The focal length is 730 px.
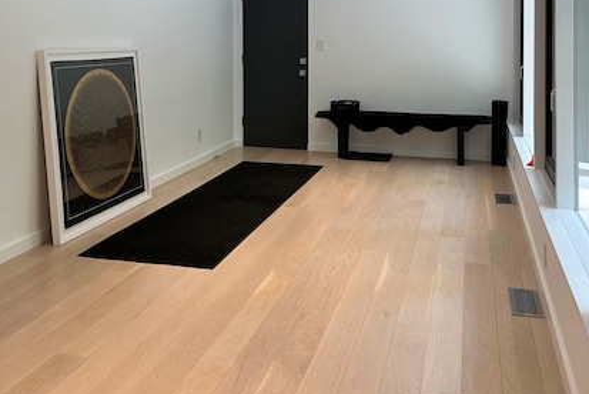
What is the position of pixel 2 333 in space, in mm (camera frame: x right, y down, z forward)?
(-1259, 586, 3158)

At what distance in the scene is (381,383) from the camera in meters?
2.72

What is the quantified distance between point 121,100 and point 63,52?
2.56ft

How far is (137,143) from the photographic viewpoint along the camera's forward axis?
18.1 feet

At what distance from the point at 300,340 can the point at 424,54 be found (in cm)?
519

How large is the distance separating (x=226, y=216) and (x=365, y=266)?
4.69ft

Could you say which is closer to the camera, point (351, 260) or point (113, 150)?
point (351, 260)

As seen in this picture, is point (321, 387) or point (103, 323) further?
point (103, 323)

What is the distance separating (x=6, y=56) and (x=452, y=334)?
284 centimetres

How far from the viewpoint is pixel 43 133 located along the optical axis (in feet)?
14.6

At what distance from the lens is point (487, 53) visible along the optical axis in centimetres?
750

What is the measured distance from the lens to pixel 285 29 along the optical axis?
7984mm

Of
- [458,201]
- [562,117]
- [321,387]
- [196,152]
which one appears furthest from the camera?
[196,152]

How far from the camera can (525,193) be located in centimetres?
490

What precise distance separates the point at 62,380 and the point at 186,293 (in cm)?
101

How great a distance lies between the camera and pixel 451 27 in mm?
7521

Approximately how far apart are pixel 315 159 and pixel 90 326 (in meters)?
4.66

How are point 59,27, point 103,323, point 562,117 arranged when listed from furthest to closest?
point 59,27 > point 562,117 > point 103,323

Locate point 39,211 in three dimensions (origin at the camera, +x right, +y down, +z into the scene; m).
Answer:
(-1.58, 0.09, 4.51)

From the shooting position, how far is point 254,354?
9.71 ft

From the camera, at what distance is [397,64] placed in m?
7.76

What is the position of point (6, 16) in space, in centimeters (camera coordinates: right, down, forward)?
(-163, -102, 406)
